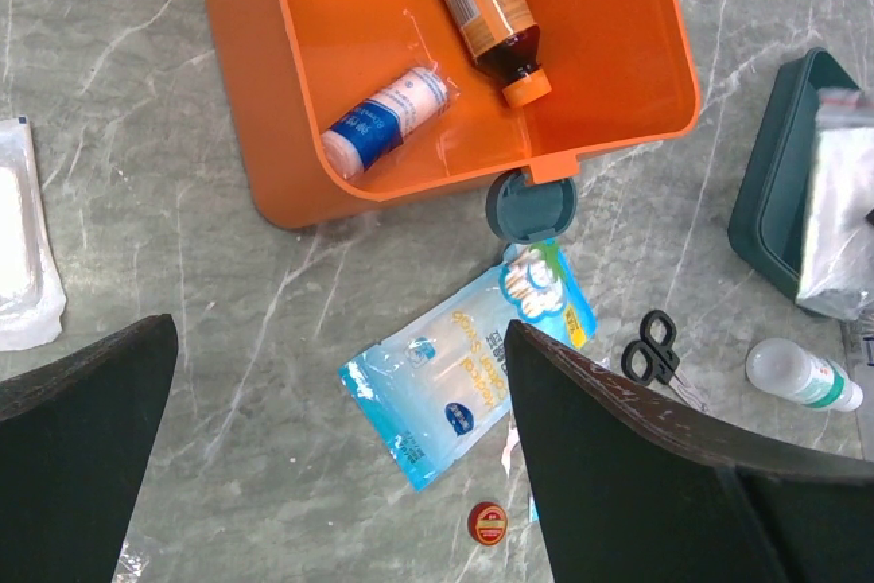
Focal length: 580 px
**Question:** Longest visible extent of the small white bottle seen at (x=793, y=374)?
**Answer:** about 10 cm

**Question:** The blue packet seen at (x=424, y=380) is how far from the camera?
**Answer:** about 35 cm

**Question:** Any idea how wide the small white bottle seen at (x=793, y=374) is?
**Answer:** about 4 cm

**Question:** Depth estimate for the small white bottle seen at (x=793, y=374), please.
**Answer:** about 45 cm

